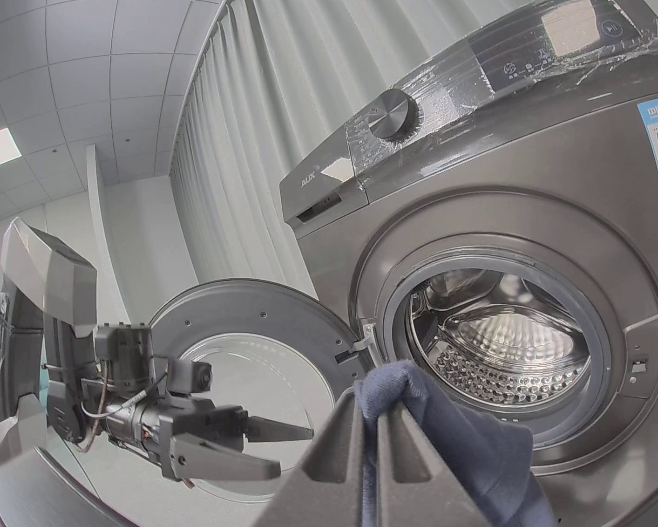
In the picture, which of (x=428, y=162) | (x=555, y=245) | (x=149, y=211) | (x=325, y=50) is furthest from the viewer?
(x=149, y=211)

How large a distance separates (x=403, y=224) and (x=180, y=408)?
1.009ft

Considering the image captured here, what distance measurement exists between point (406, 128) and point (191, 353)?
454 millimetres

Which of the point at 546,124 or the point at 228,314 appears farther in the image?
the point at 228,314

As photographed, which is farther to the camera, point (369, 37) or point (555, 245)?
point (369, 37)

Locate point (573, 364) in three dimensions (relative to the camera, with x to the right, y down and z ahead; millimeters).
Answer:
(513, 224, 333)

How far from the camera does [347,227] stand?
366 millimetres

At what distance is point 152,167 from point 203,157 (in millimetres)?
2161

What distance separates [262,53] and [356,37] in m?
0.766

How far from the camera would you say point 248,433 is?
0.732 feet

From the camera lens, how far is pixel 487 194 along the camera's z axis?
0.204 m

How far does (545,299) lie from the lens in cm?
39.7

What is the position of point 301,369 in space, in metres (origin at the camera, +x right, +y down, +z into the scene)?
(-0.049, 0.176, 0.387)

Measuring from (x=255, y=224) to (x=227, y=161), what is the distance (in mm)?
645

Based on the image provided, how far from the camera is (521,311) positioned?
1.465 ft

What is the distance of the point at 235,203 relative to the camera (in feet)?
6.156

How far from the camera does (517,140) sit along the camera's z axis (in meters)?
0.161

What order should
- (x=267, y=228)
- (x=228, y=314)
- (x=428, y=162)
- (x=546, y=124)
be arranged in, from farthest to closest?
1. (x=267, y=228)
2. (x=228, y=314)
3. (x=428, y=162)
4. (x=546, y=124)

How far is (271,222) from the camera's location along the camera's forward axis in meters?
1.523

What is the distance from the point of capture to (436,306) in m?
0.633

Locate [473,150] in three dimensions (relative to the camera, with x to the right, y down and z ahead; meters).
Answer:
(0.138, -0.112, 0.195)

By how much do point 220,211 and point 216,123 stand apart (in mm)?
785

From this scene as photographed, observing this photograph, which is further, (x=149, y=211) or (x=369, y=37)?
(x=149, y=211)
